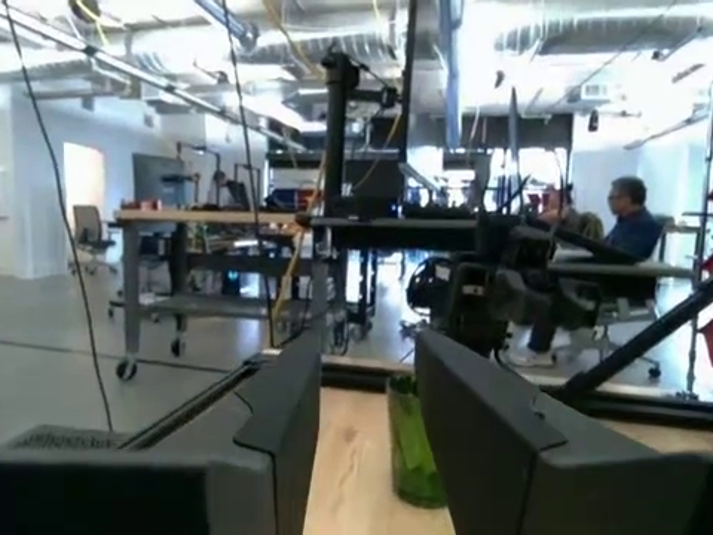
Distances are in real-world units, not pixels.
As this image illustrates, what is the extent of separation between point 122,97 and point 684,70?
18.271 ft

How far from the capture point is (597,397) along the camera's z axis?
30.02 inches

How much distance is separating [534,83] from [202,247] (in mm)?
3716

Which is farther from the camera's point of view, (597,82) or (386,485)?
(597,82)

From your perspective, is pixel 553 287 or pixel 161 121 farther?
pixel 161 121

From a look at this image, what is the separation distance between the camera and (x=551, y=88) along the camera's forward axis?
500.3 centimetres

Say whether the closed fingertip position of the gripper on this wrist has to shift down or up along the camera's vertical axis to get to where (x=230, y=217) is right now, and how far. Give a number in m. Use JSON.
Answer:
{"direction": "up", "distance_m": 0.306}

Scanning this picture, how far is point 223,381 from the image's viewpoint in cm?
77.1

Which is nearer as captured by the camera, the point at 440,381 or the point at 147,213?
the point at 440,381

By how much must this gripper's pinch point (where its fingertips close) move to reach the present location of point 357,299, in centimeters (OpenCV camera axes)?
(-0.5, 24.3, 386.0)

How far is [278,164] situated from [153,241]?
165.9cm

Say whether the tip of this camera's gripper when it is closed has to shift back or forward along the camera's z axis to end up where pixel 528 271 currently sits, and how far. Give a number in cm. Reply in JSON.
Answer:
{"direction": "forward", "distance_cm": 50.8}

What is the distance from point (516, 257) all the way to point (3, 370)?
345.6 centimetres

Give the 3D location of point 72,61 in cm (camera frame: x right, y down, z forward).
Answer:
(-290.2, -209.8, 472.6)

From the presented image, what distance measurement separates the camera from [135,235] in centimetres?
302.8

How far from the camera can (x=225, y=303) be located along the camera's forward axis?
340.8cm

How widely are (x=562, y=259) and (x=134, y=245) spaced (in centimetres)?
271.8

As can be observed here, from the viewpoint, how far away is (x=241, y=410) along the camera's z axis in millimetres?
68

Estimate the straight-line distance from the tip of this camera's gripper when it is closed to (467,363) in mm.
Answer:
27

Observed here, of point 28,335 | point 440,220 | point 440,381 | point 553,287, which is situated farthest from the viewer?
point 28,335

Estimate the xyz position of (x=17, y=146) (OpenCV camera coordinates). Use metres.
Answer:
(-3.533, -1.260, 4.780)

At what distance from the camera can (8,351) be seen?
333.8 cm

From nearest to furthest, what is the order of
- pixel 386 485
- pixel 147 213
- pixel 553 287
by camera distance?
pixel 386 485 < pixel 553 287 < pixel 147 213

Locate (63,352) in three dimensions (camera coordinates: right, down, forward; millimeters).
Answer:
(-2133, 621, 3351)

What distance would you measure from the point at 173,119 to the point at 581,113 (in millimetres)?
4446

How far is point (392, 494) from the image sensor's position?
48.8 centimetres

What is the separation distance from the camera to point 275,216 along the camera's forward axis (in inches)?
101.73
